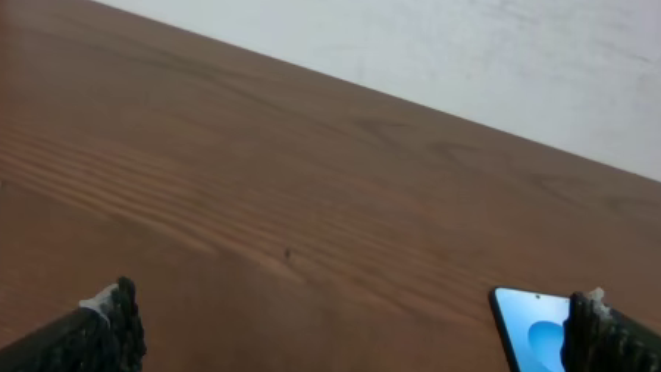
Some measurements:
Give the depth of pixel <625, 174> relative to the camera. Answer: Roughly 589 mm from the viewpoint.
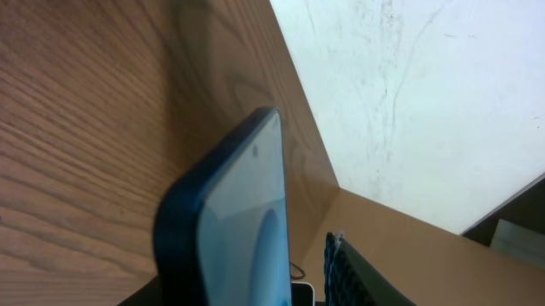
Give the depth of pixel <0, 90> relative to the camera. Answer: Roughly 169 mm from the viewpoint.
